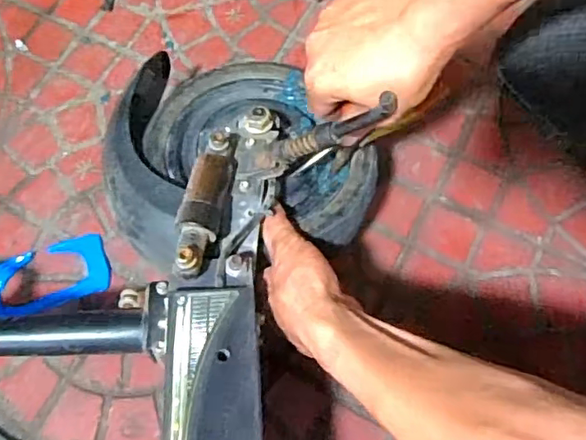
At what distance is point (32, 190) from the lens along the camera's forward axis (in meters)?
0.65

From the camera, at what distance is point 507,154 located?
2.284 ft

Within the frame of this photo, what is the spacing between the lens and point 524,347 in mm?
607

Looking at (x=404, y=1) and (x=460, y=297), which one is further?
(x=460, y=297)

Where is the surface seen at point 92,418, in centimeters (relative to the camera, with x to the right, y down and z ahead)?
(-20.3, 20.0, 55.6)

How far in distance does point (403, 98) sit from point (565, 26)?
173 mm

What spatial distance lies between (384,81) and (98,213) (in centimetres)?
38.7

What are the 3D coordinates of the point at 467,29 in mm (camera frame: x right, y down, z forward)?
(107, -118, 363)

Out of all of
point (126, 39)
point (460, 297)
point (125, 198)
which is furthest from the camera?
point (126, 39)

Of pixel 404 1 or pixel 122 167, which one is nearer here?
pixel 404 1

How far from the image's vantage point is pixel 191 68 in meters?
0.72

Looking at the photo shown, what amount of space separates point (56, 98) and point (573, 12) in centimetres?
56.6

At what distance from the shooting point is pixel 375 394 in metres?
0.36

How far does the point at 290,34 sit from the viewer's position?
0.74 m

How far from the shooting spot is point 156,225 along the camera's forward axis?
49.0cm

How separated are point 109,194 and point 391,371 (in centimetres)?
30.3

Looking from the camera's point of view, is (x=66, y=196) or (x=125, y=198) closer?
(x=125, y=198)

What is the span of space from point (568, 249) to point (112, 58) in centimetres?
58.9

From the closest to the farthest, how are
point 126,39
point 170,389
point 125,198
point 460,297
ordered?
1. point 170,389
2. point 125,198
3. point 460,297
4. point 126,39

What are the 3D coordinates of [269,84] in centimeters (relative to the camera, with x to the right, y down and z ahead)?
(-2.6, -14.1, 58.8)

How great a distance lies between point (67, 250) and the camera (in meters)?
0.62

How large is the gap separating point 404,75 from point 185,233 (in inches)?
7.78

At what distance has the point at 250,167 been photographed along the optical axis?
0.48 metres
